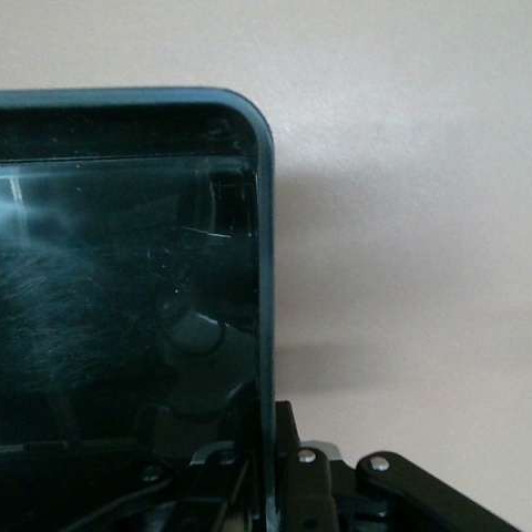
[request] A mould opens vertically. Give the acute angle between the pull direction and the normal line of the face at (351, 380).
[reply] 0 degrees.
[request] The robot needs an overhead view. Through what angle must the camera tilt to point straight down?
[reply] 13 degrees.
